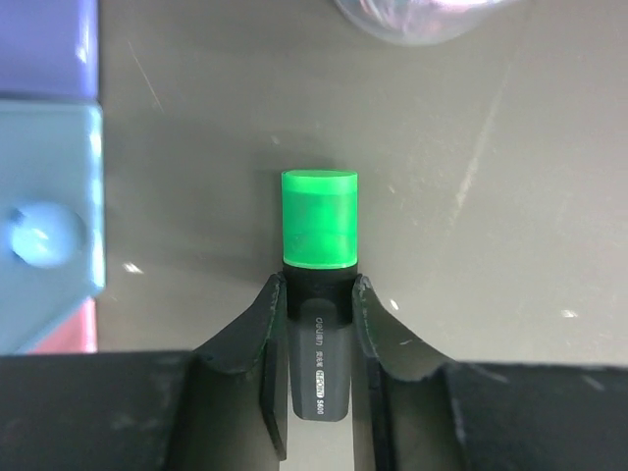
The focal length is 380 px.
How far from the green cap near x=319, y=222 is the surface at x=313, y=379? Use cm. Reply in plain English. The green cap near x=319, y=222 lies at a distance from the surface at x=313, y=379 of about 5.9 cm.
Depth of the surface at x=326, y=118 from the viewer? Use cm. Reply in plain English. The surface at x=326, y=118 lies at roughly 13.3 cm from the camera.
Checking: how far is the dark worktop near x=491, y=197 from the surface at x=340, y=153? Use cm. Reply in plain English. The straight-line distance between the dark worktop near x=491, y=197 and the surface at x=340, y=153 is 5.8 cm.
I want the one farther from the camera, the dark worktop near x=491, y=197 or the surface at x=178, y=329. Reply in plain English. Between the dark worktop near x=491, y=197 and the surface at x=178, y=329, the one lying at greater depth is the surface at x=178, y=329.
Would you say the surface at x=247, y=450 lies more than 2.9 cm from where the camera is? Yep
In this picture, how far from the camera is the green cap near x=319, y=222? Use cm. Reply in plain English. Judging by eye, the green cap near x=319, y=222 is 12.4 cm from the camera.
